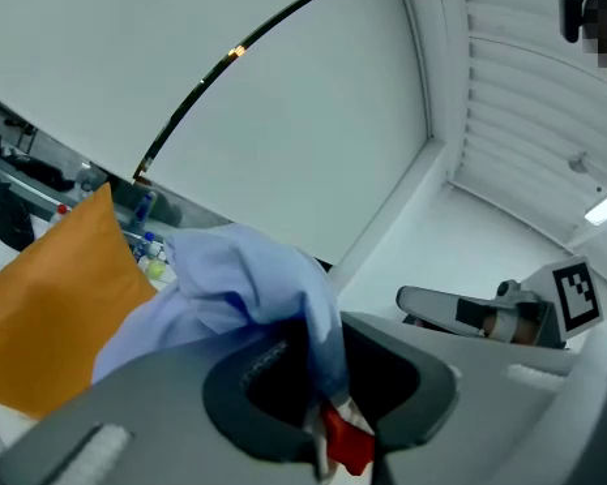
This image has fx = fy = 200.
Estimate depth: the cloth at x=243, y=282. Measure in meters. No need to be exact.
0.1 meters
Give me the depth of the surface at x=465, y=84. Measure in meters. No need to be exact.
1.0 meters
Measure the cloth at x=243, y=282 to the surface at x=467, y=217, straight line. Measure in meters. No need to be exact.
2.9 meters
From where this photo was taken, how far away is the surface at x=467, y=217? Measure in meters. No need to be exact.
2.0 meters
